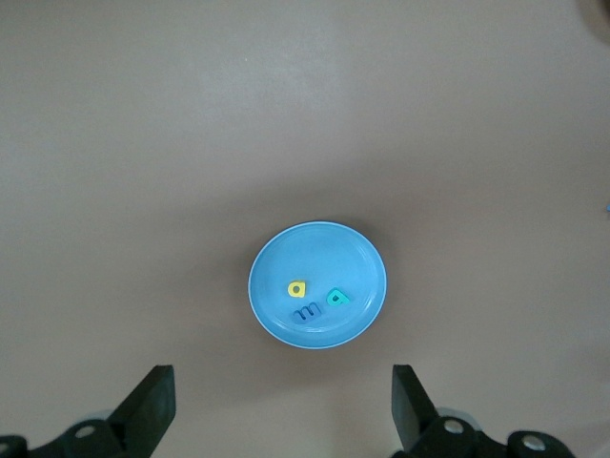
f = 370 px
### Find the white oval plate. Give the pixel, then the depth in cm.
Not visible

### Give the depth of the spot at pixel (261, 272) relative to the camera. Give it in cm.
52.8 centimetres

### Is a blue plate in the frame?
Yes

